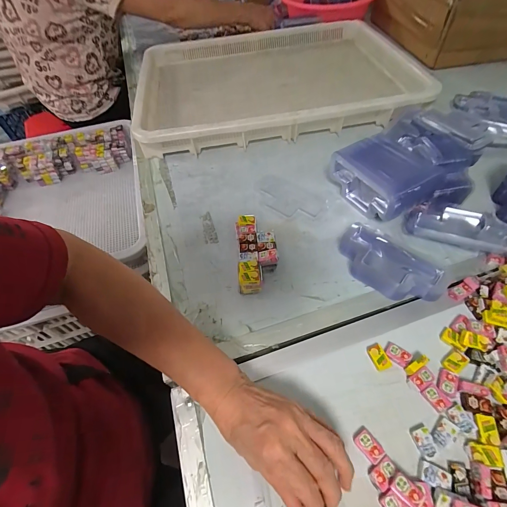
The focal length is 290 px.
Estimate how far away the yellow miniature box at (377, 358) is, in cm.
33.8
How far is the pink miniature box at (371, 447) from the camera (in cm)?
29.4
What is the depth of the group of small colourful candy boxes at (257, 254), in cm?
42.0
